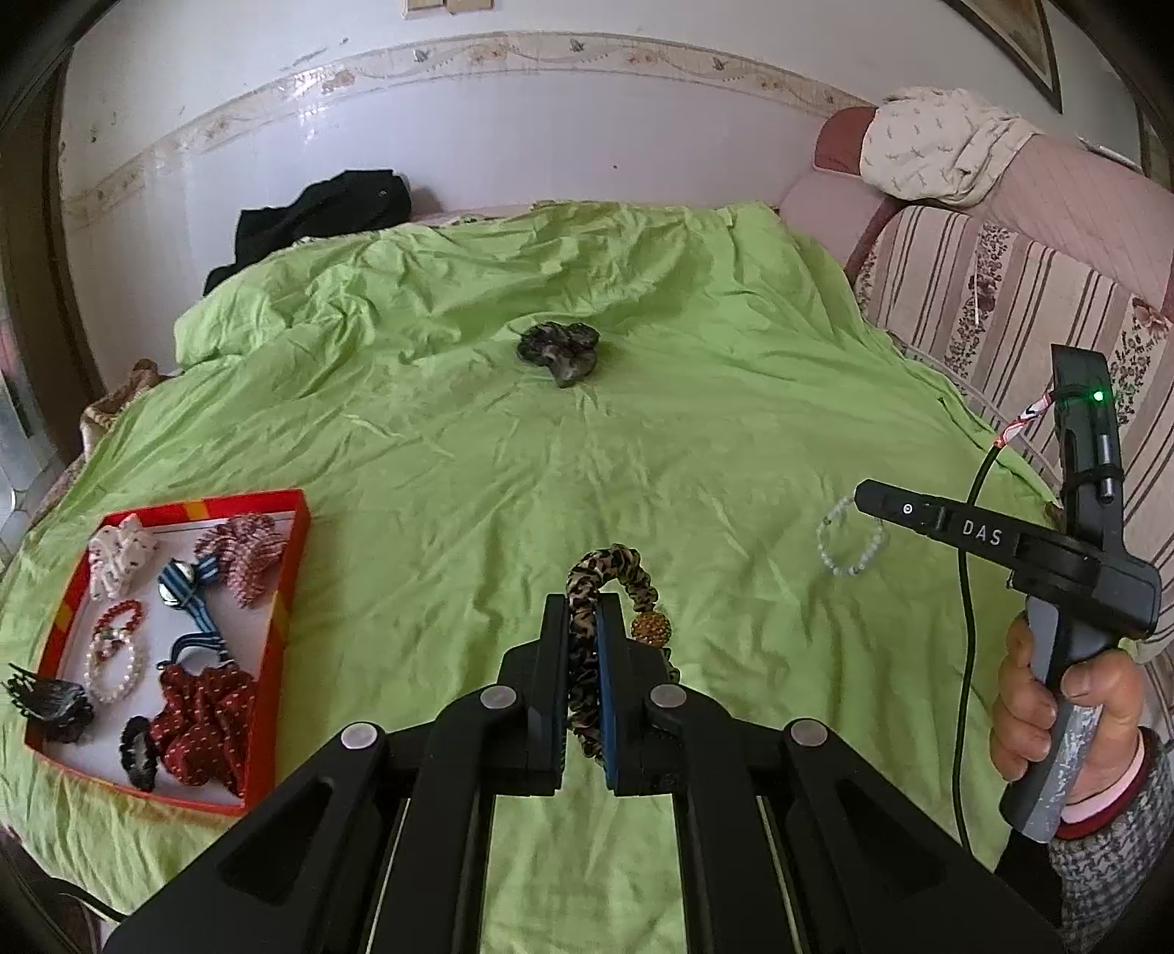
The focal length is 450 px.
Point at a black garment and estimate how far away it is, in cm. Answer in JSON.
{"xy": [316, 213], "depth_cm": 56.6}
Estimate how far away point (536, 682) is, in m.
0.09
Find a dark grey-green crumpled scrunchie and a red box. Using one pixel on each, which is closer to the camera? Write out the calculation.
Dark grey-green crumpled scrunchie: pixel (560, 351), depth ≈ 50.3 cm
Red box: pixel (283, 624), depth ≈ 24.7 cm
Compare the depths: 24.7 < 50.3
Closer to the camera: red box
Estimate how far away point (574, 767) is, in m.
0.20
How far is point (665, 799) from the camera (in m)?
0.19
